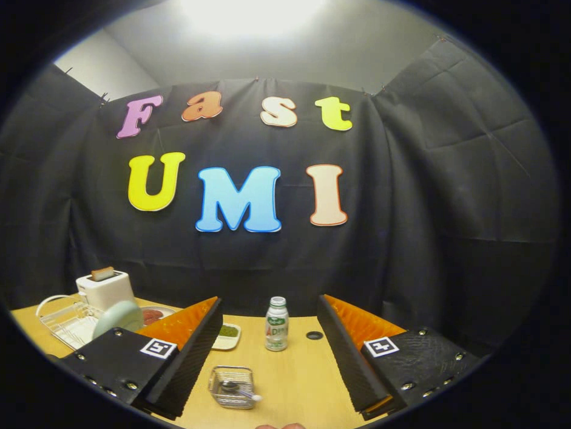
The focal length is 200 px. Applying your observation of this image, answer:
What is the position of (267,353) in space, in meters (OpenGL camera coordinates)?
(-0.041, -0.436, -0.414)

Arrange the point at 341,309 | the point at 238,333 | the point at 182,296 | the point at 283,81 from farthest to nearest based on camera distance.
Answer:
1. the point at 283,81
2. the point at 182,296
3. the point at 238,333
4. the point at 341,309

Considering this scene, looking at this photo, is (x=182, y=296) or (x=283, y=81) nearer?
(x=182, y=296)

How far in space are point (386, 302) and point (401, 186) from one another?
61.1 cm

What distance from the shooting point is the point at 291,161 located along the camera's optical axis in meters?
0.84

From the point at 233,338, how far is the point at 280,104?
1146 mm

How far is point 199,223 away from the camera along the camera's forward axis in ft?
2.49

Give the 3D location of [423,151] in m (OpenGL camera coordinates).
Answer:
(0.593, 0.312, -0.660)

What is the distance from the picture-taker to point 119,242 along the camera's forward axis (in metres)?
0.69

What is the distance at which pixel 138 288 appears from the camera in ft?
2.24

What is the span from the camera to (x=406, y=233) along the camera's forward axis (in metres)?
0.74

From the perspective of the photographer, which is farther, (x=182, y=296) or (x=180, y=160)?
(x=180, y=160)

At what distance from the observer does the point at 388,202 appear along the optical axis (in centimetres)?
83.1

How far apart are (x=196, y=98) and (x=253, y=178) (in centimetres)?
63.6

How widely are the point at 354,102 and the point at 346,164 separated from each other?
492 mm

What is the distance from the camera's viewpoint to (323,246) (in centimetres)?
81.8

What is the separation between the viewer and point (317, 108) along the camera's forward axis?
889 mm

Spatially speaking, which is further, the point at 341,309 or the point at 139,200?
the point at 139,200

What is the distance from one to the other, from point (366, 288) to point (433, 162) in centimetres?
70.3

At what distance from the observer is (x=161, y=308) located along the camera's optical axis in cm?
54.9

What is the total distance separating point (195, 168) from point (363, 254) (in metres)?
0.86

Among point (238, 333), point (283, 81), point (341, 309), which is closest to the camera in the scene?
point (341, 309)

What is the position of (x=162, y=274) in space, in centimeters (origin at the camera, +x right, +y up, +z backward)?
(-53.7, -30.1, -71.3)
